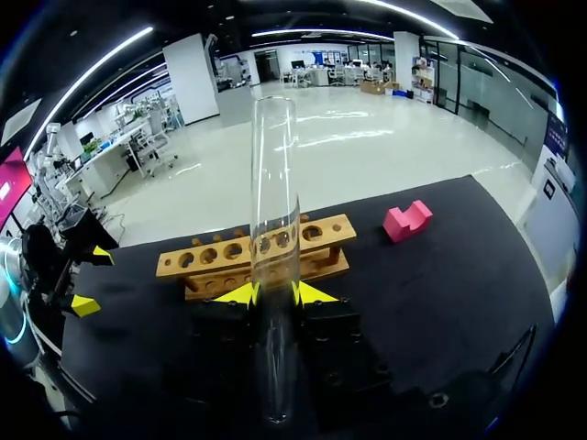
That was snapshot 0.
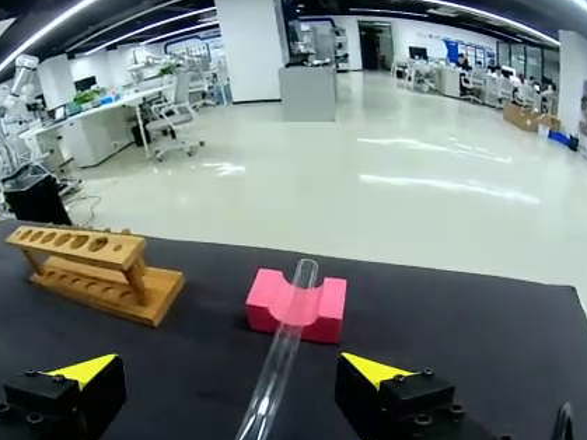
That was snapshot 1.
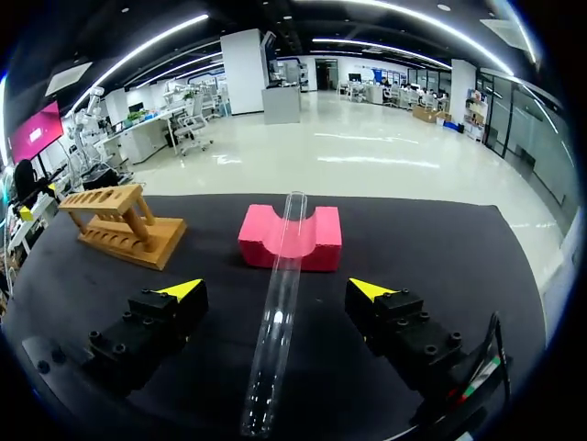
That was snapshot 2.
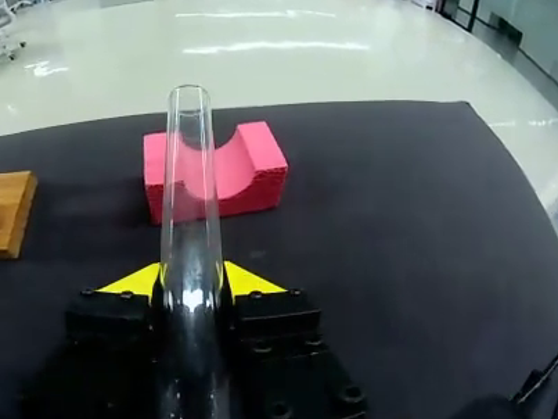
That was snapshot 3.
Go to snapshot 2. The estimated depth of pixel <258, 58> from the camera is 3.6 m.
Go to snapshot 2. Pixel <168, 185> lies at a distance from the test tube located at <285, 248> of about 2.3 m.
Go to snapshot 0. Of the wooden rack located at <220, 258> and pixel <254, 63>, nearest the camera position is the wooden rack located at <220, 258>.
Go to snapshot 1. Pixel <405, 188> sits 2.2 m from the camera.
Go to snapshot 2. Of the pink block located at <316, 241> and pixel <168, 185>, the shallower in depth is the pink block located at <316, 241>.
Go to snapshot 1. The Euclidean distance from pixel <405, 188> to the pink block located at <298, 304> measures 2.2 m.
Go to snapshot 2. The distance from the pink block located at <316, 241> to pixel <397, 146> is 3.1 m.
